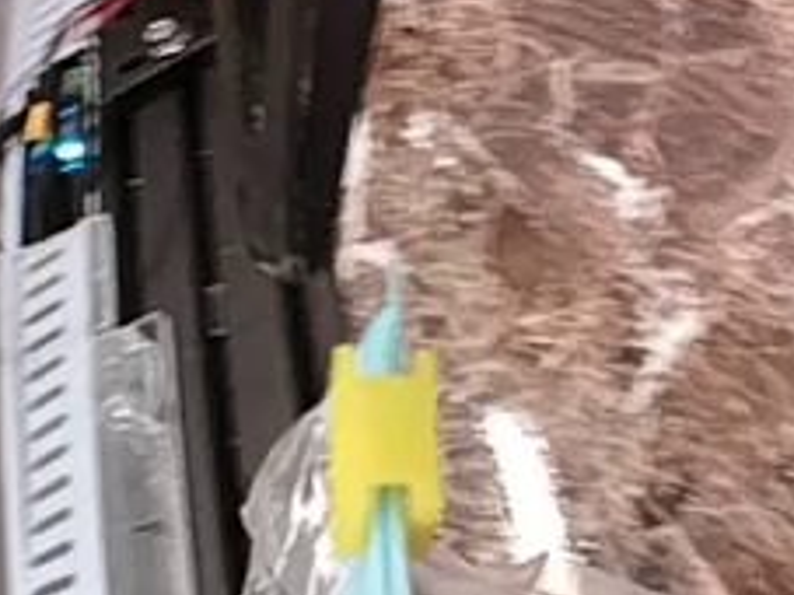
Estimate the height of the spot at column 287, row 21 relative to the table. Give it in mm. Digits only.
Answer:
184
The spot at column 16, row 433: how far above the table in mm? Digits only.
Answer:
0
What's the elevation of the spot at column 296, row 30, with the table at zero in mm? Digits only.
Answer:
184
